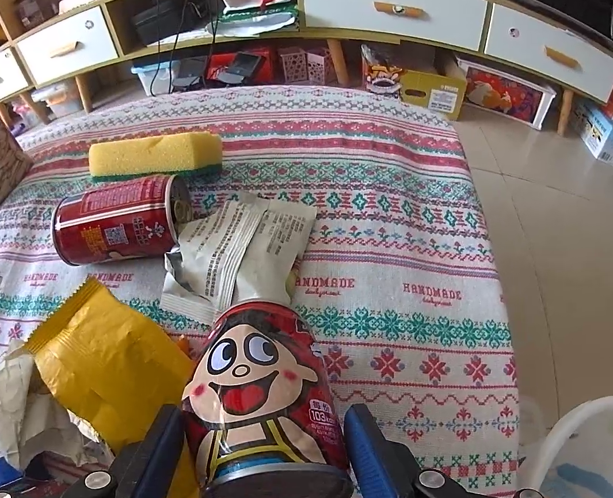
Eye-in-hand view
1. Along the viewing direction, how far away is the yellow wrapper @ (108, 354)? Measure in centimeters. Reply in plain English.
In this image, the depth of the yellow wrapper @ (108, 354) is roughly 12.9 cm.
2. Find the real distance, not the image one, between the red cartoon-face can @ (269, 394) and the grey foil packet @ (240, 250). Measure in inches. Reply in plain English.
The distance of the red cartoon-face can @ (269, 394) from the grey foil packet @ (240, 250) is about 4.1 in.
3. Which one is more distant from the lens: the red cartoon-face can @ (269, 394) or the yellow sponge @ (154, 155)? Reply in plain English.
In terms of distance to the camera, between the red cartoon-face can @ (269, 394) and the yellow sponge @ (154, 155) the larger belongs to the yellow sponge.
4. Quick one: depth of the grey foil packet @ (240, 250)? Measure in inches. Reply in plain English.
The depth of the grey foil packet @ (240, 250) is 7.6 in.
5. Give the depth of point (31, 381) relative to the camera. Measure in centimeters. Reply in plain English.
The camera sees point (31, 381) at a depth of 11.7 cm.
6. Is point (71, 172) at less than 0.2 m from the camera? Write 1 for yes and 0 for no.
0
